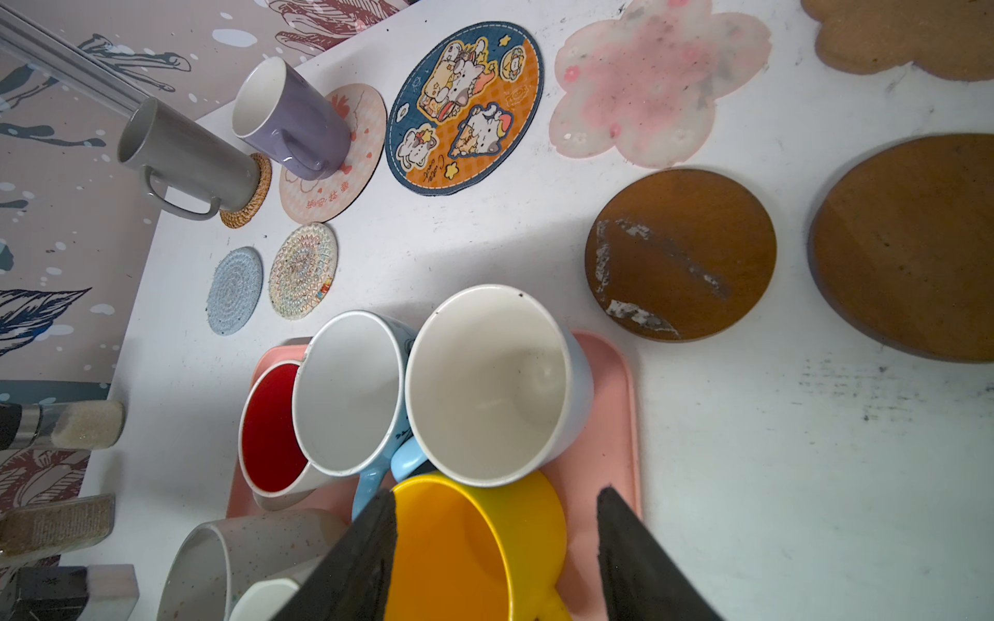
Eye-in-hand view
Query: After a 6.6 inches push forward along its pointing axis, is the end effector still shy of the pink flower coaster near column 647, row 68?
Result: yes
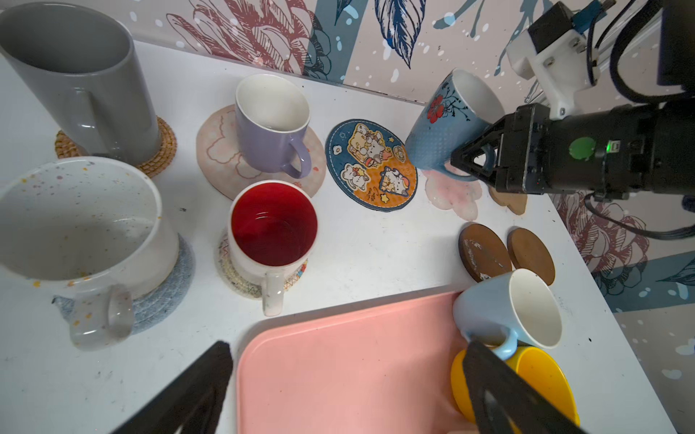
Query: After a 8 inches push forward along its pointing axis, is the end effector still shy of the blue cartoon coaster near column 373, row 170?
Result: yes
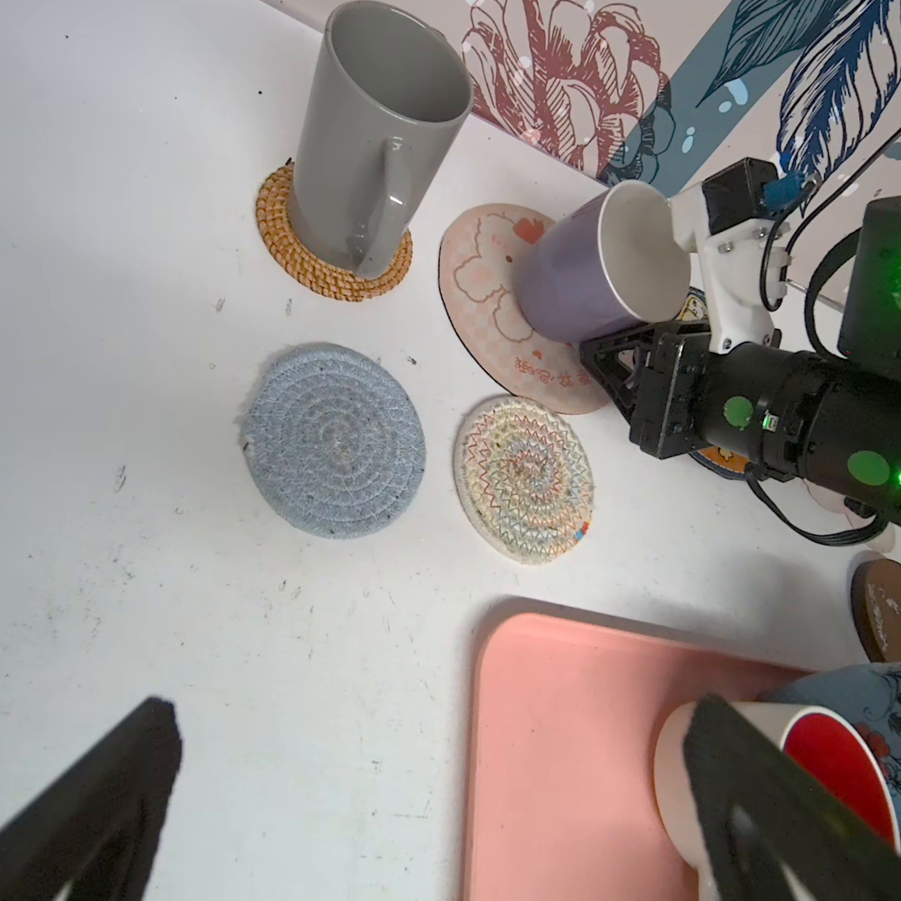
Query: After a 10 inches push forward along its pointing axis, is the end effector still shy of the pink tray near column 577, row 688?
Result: no
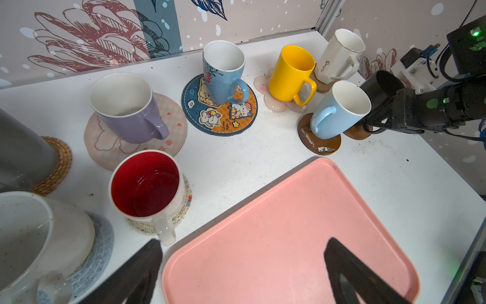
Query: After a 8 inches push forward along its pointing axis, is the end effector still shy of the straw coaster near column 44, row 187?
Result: no
